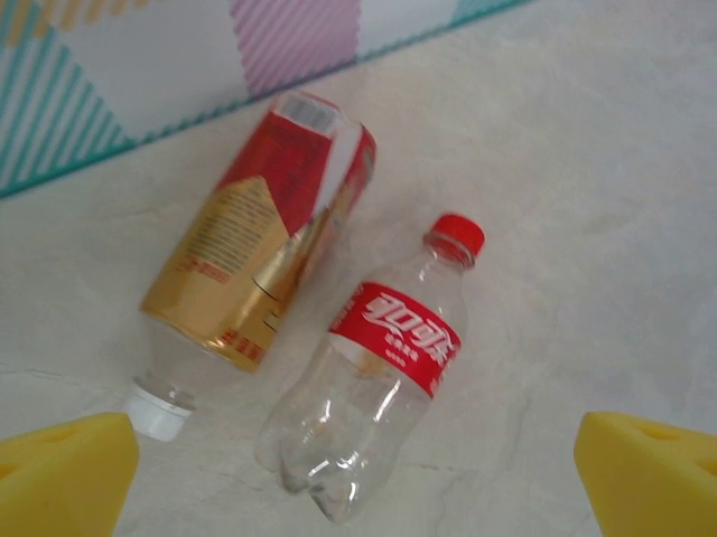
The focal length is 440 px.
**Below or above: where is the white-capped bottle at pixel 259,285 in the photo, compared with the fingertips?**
Above

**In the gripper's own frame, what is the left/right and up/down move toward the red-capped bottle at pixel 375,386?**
Right by 10 mm / down by 60 mm

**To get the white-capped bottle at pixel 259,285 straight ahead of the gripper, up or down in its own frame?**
Down

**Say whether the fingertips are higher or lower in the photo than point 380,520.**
Higher

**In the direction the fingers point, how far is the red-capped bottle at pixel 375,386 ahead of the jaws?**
Roughly 85 mm

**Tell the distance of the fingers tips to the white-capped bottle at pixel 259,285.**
Roughly 117 mm

